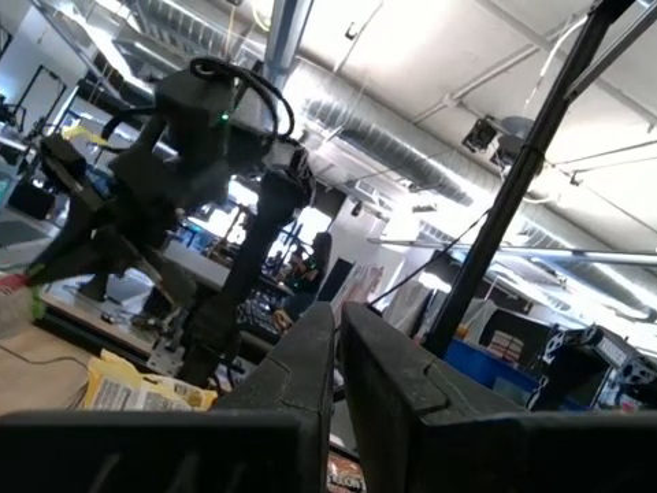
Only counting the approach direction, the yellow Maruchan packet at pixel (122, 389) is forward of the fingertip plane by 21 cm.
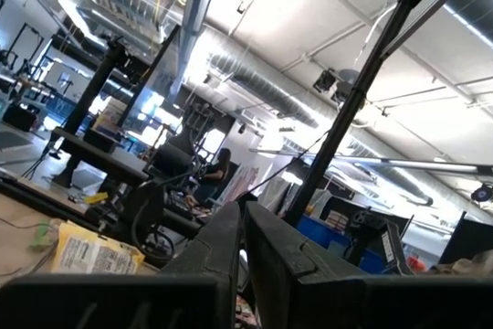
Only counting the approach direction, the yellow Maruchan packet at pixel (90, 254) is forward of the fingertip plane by 21 cm.
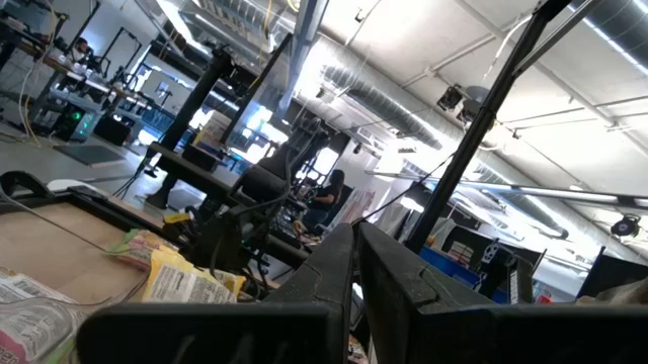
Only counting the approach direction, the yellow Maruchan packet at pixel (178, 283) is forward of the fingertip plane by 21 cm.
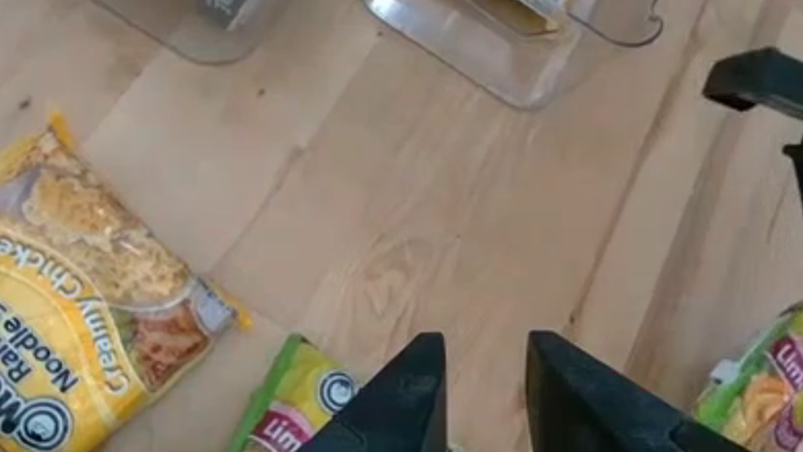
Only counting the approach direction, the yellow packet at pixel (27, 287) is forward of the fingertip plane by 16 cm.
